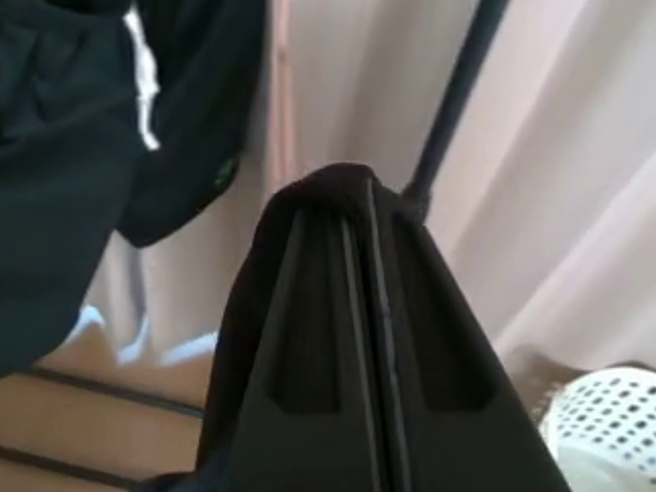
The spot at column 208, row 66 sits 662 mm from the camera.
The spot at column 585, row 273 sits 976 mm from the camera.
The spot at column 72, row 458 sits 1231 mm from the camera.
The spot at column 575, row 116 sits 768 mm from the camera.
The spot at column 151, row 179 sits 699 mm from the camera.
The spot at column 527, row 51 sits 729 mm from the camera.
